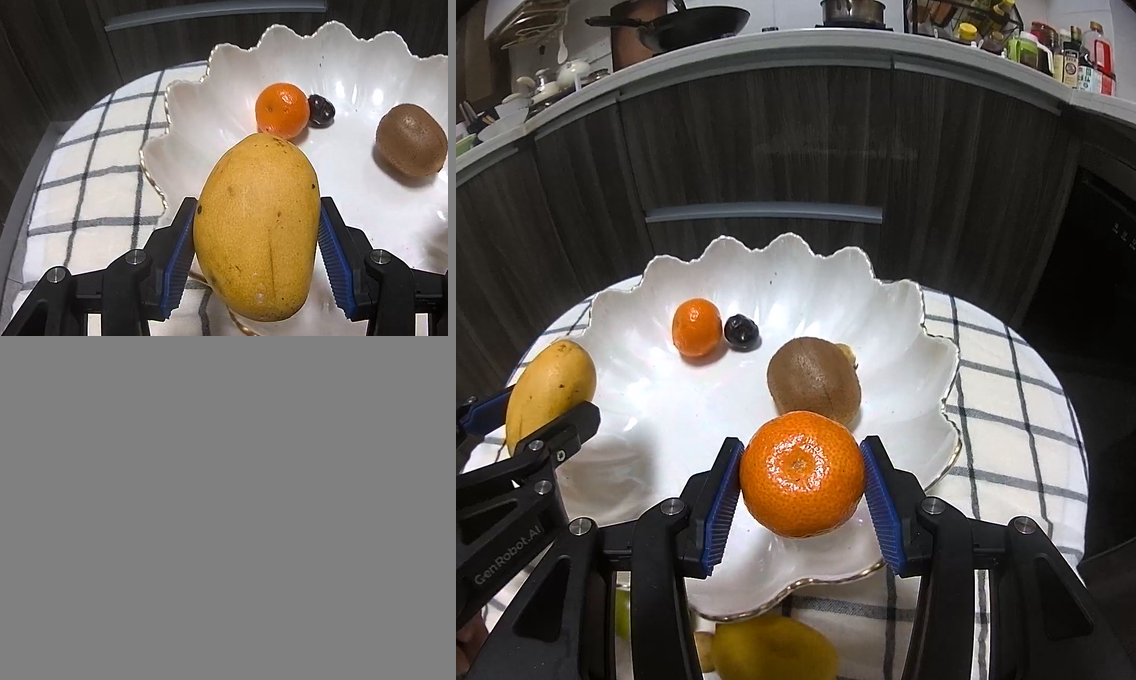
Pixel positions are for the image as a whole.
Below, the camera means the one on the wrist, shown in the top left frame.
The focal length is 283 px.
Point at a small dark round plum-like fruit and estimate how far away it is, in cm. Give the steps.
Pixel: (320, 109)
Edges: (321, 96), (322, 128)
Size in the image = √((322 − 321)² + (128 − 96)²) = 32 px
Real size ≈ 2.9 cm
Depth = focal length × real size / size in the image = 283 × 2.9 / 32 = 25.6 cm
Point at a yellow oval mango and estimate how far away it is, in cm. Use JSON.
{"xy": [257, 229], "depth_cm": 9.1}
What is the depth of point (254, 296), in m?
0.083
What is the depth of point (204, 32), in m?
0.692
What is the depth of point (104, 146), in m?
0.262
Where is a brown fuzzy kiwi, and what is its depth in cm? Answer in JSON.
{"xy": [411, 147], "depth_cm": 19.1}
